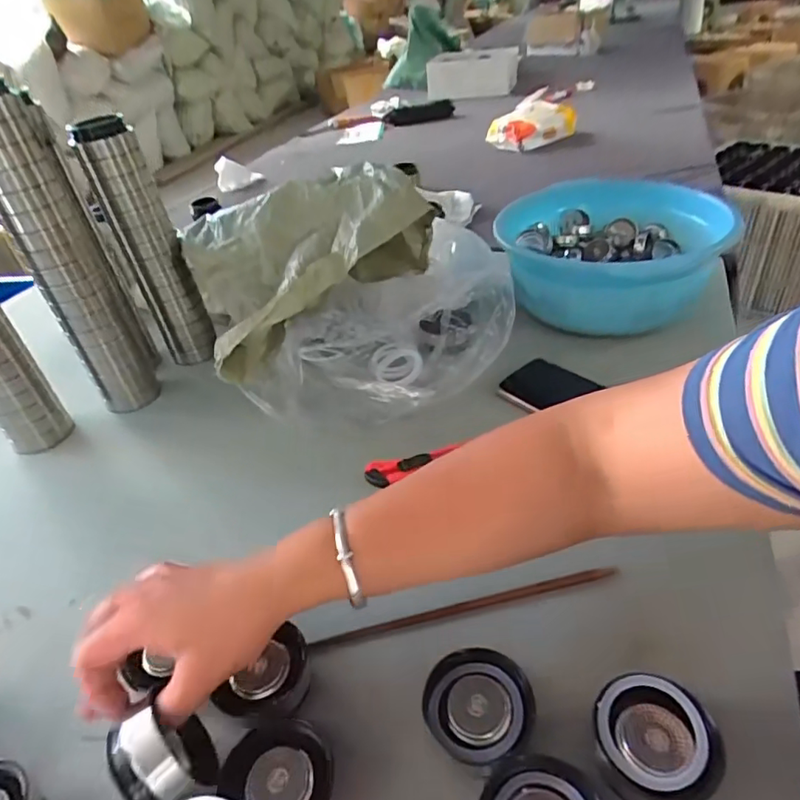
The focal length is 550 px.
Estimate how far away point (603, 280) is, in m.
0.663
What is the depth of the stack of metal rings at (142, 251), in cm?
68.1
